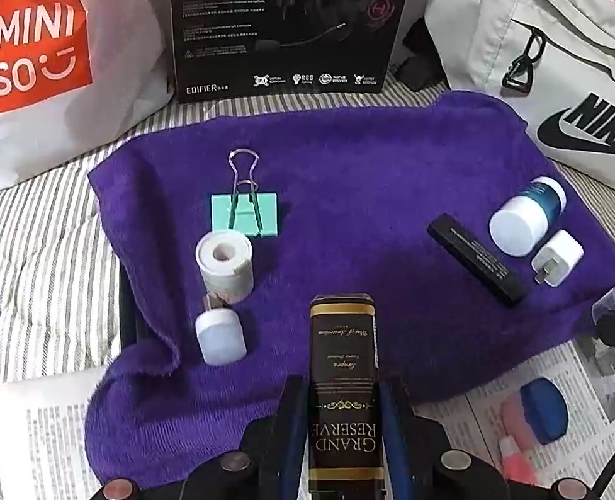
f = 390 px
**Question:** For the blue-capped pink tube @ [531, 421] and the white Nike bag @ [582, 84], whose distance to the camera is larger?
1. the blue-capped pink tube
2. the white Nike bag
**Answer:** 2

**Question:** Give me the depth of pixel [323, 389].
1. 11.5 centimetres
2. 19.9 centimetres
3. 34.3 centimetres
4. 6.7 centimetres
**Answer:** 1

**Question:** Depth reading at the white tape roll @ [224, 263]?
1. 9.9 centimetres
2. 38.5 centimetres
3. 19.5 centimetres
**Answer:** 3

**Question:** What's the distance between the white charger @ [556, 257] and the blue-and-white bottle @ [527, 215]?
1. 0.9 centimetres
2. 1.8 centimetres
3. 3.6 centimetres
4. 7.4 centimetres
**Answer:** 3

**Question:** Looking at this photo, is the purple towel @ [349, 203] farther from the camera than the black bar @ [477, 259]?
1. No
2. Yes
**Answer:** 2

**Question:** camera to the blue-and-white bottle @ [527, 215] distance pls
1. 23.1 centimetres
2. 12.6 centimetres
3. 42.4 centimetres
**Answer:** 1

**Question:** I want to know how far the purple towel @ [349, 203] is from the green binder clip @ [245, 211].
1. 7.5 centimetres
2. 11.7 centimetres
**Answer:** 1

